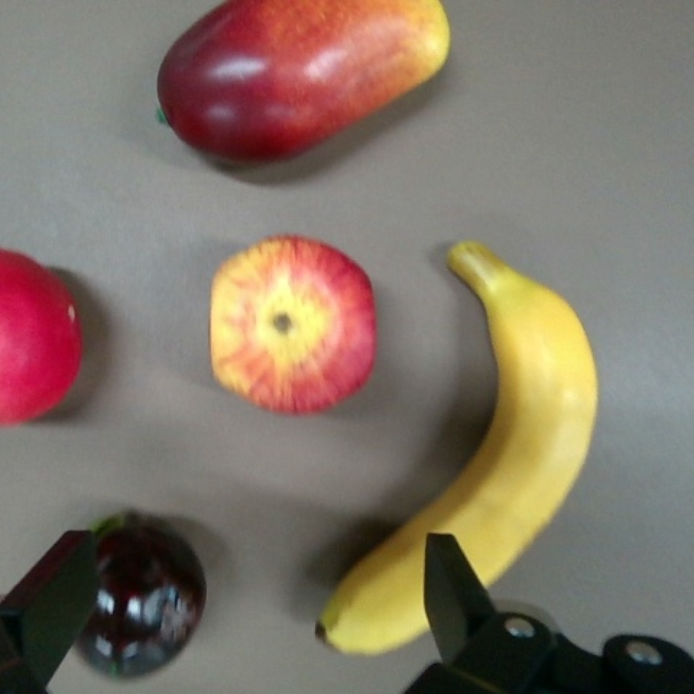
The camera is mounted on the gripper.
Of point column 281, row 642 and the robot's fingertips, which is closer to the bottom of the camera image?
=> point column 281, row 642
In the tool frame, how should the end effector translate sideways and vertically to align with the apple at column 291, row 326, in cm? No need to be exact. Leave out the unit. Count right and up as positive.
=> (1, 7)
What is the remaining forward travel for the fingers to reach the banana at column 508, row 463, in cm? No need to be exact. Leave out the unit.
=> 7
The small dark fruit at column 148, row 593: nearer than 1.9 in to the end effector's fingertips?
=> no
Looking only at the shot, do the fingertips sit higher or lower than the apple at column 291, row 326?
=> lower
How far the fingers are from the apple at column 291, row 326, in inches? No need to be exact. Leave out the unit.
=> 3
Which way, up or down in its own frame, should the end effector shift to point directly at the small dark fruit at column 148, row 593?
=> down
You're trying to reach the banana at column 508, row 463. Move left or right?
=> right
